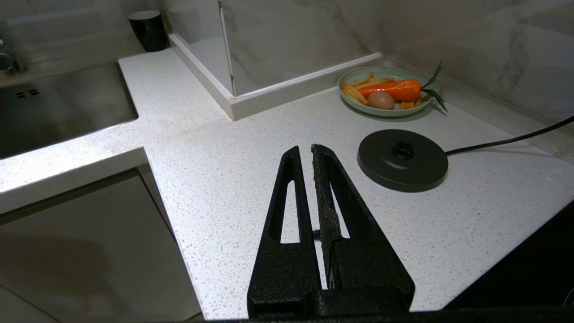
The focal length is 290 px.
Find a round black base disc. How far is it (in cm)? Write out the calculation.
Position in the image: (403, 162)
Opposite edges: (358, 151), (447, 169)
Apparent size = sqrt((447 - 358)^2 + (169 - 151)^2) = 91 px
Real size: about 13.3 cm
Depth = focal length * real size / apparent size = 290 * 13.3 / 91 = 42.4 cm
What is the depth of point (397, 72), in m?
0.65
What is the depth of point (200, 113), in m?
0.60
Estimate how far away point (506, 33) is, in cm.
47.7
